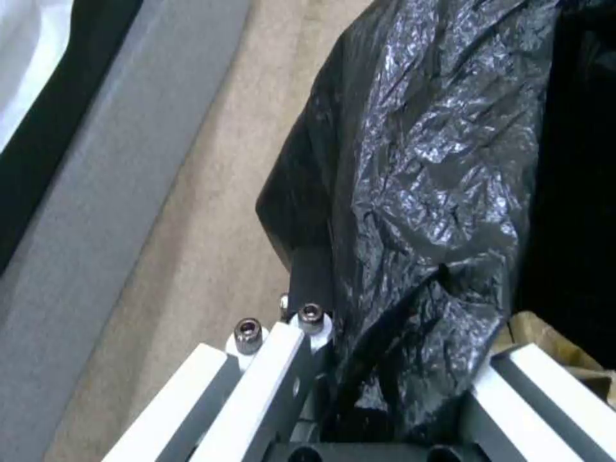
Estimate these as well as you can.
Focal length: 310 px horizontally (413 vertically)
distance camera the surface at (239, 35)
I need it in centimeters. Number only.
65.1
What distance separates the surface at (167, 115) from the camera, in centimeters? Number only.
48.3
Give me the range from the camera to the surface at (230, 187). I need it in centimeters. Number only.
53.2
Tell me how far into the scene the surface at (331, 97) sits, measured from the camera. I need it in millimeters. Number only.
114
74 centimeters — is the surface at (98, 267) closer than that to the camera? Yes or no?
yes
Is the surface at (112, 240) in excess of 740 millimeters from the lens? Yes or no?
no
